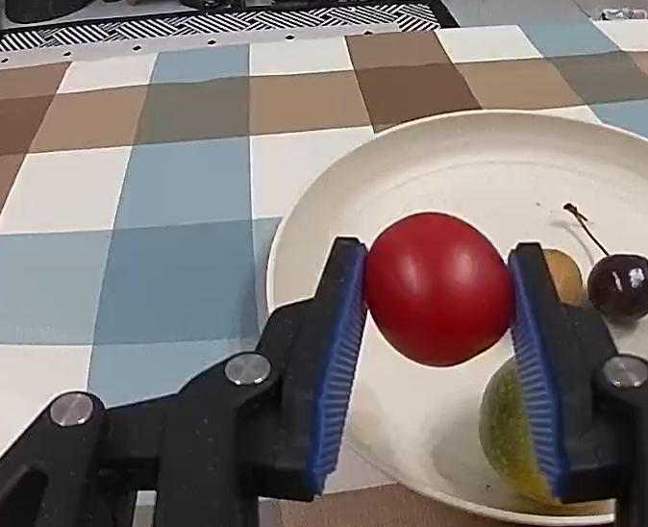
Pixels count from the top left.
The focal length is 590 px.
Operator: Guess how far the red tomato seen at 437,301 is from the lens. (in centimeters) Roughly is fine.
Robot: 10 cm
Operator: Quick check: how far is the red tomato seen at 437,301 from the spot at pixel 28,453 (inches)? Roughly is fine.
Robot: 3 in
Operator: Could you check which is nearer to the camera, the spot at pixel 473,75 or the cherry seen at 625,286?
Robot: the cherry seen at 625,286
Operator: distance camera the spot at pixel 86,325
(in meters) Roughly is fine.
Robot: 0.22 m
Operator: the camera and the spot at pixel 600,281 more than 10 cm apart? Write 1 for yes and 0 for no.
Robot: 1
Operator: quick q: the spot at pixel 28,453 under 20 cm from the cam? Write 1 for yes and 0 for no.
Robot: 1
